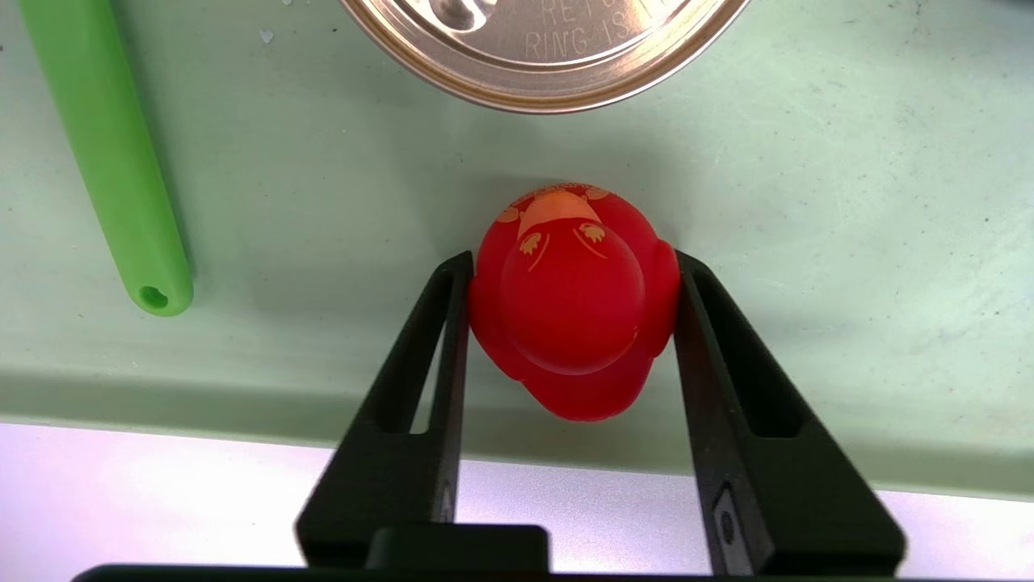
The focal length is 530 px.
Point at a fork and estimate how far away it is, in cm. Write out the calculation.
Position in the image: (113, 170)
Edges: (77, 165), (152, 138)
Span in pixels = √((152 - 77)² + (165 - 138)²) = 80 px
True span ≈ 1.5 cm
Depth = focal length · true span / span in pixels = 530 · 1.5 / 80 = 9.9 cm
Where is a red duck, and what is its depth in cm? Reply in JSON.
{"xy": [572, 310], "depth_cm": 9.5}
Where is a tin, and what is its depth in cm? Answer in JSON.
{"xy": [541, 49], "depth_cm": 7.1}
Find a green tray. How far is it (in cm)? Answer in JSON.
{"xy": [808, 243], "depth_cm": 12.0}
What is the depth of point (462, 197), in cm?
11.5
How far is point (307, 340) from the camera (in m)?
0.131
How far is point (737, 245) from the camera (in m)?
0.120
